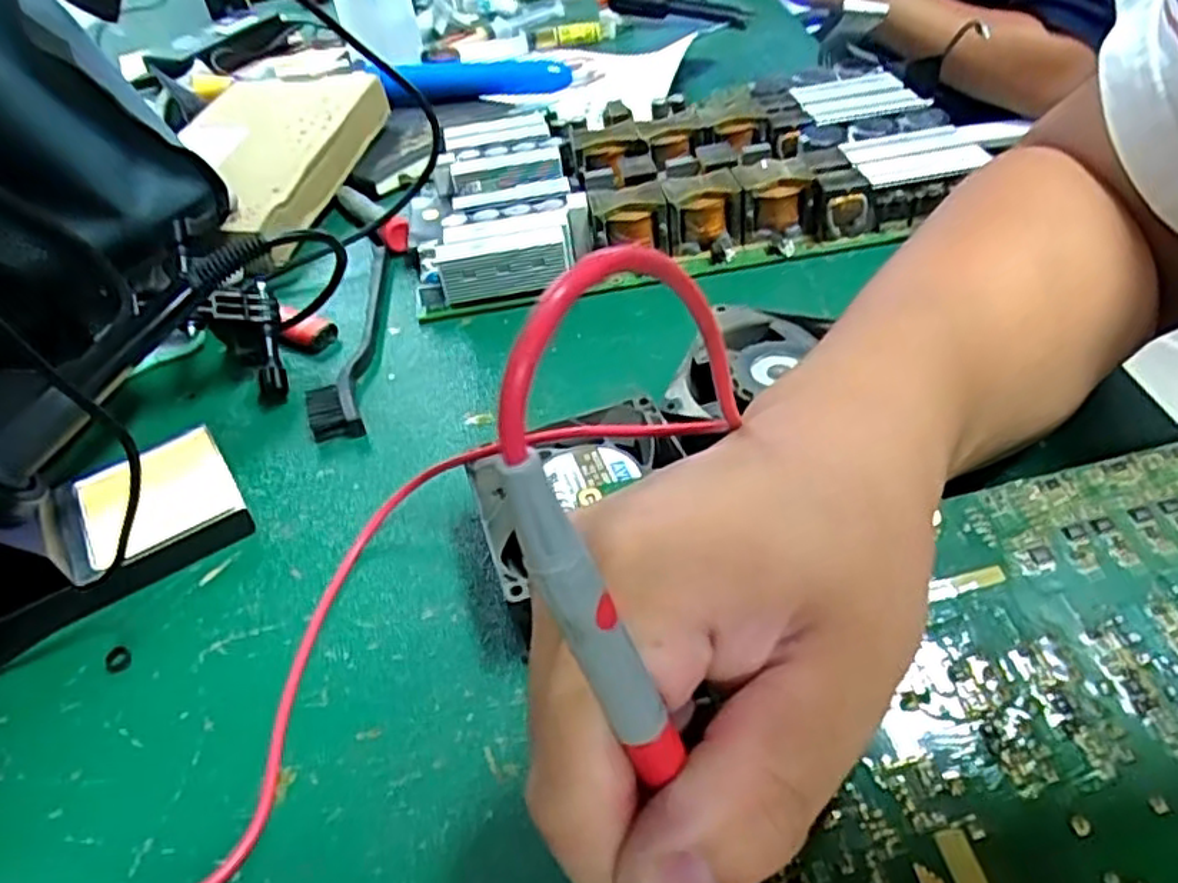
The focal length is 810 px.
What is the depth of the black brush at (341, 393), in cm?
45.0
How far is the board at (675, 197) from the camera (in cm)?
53.0
